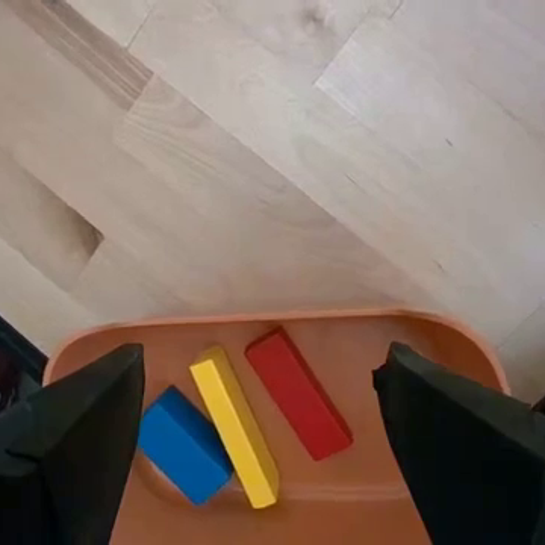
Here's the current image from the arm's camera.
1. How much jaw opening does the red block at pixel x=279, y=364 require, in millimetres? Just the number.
26
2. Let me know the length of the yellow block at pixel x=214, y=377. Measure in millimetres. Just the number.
94
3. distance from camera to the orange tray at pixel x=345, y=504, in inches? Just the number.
11.4
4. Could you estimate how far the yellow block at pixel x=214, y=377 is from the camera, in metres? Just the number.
0.272
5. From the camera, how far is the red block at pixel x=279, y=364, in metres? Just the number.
0.275
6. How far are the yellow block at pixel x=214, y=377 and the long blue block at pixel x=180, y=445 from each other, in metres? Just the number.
0.045
